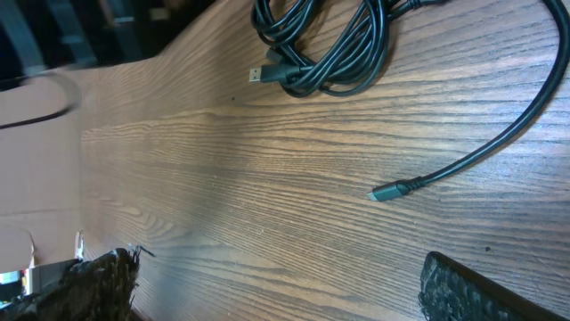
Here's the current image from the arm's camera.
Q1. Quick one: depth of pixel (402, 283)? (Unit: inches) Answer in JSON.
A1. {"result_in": 7.8}

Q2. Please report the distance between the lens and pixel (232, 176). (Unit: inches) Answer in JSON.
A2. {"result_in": 13.0}

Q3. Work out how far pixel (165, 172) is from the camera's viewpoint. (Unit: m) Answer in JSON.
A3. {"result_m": 0.451}

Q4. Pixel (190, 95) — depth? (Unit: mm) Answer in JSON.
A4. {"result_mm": 394}

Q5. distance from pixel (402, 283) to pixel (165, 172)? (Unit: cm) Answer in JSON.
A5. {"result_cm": 37.2}

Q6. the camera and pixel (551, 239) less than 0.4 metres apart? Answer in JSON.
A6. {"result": true}

